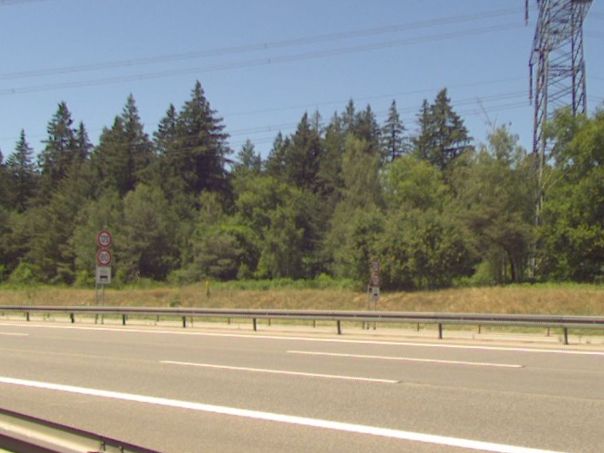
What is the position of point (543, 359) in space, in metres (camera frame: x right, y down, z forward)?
(4.97, 2.68, 17.74)

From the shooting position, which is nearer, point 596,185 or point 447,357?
point 447,357

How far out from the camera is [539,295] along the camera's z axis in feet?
191

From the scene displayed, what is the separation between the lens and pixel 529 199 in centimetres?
7296

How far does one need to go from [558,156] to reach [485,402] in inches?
2513

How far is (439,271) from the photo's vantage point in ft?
220

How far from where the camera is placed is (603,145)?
6714 centimetres

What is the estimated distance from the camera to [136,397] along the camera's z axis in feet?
38.9

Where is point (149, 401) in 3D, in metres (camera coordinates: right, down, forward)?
(-2.04, 2.28, 11.47)

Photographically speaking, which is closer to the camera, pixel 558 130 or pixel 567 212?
pixel 567 212

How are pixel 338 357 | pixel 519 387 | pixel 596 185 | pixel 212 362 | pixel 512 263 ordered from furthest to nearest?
pixel 512 263, pixel 596 185, pixel 338 357, pixel 212 362, pixel 519 387

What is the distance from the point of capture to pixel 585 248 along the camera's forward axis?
65.1 metres

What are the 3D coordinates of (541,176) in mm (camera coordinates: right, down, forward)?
(19880, -3968, 72432)

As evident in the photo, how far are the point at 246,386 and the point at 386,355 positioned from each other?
653 cm

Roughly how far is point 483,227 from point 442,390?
58.7m

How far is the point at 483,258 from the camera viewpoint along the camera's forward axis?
68.9 meters

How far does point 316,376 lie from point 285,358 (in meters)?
4.07

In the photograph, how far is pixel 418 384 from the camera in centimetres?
1320

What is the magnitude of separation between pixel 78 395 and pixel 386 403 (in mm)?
4419

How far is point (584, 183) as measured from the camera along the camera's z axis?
6680 cm

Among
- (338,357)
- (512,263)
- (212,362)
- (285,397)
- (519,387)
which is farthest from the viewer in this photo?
(512,263)

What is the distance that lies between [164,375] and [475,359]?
21.8 feet
